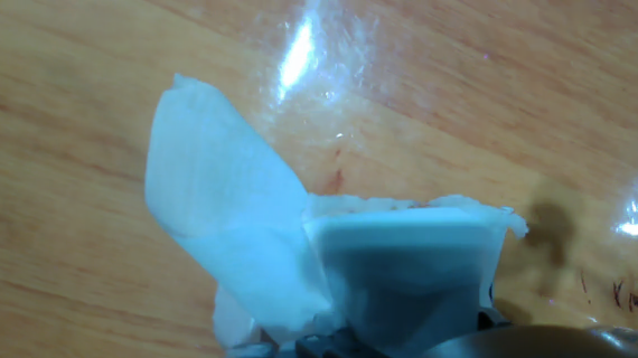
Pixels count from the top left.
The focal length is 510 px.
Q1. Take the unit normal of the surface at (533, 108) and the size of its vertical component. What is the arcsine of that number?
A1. around 90°

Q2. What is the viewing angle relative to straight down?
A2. around 3°

